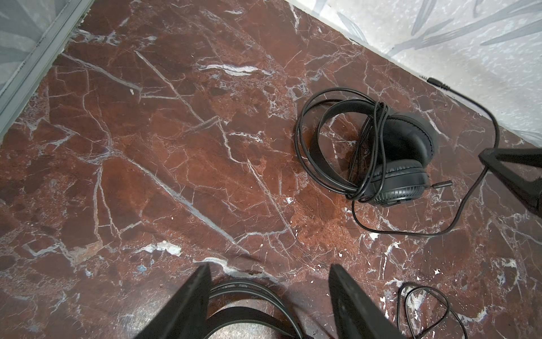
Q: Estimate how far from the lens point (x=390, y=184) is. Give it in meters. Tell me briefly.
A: Point (x=390, y=184) sits 0.267 m from the camera.
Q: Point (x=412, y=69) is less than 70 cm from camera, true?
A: Yes.
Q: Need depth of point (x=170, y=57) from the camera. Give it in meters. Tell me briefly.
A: Point (x=170, y=57) has a depth from the camera of 0.303 m.
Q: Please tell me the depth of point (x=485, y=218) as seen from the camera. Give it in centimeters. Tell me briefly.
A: Looking through the camera, point (x=485, y=218) is about 43.6 cm away.
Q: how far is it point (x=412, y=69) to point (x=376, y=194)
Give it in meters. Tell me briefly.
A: Straight-line distance, point (x=412, y=69) to point (x=376, y=194): 0.398 m.
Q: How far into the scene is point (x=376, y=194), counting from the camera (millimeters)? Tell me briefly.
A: The camera sees point (x=376, y=194) at a depth of 277 mm.
